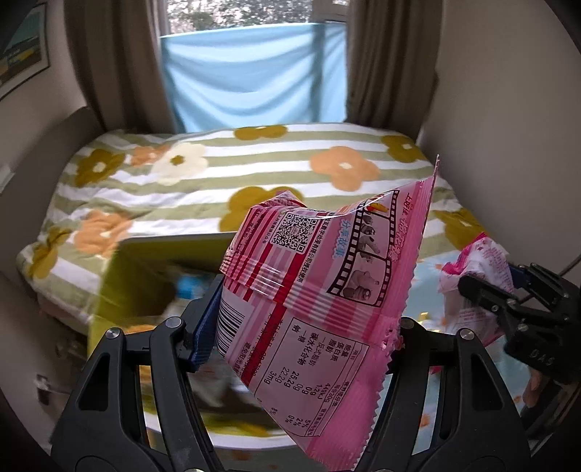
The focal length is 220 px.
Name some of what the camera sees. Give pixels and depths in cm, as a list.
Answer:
- pink striped snack bag (320, 291): 6.9 cm
- box (138, 276): 30.1 cm

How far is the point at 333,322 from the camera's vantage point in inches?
2.57

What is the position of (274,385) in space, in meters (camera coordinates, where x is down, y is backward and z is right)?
(0.057, -0.063, -0.005)

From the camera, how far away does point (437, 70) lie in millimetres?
833

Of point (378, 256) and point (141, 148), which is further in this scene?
point (141, 148)

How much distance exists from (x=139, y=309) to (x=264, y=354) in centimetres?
33.9

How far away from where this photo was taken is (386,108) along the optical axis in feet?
3.722

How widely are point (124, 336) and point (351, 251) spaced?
3.68 inches

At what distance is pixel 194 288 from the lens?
10.73 inches

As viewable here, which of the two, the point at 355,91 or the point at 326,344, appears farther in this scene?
the point at 355,91

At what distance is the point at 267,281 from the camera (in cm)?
7.7

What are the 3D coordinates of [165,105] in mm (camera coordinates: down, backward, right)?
(-705, -1061, -747)

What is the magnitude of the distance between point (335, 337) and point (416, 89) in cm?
141.5

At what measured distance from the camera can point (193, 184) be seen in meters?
0.820

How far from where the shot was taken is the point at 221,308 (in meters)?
0.084

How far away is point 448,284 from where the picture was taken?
14.0 cm

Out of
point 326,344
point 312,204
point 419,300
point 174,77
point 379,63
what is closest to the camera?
point 326,344

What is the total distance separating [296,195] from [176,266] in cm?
54.7
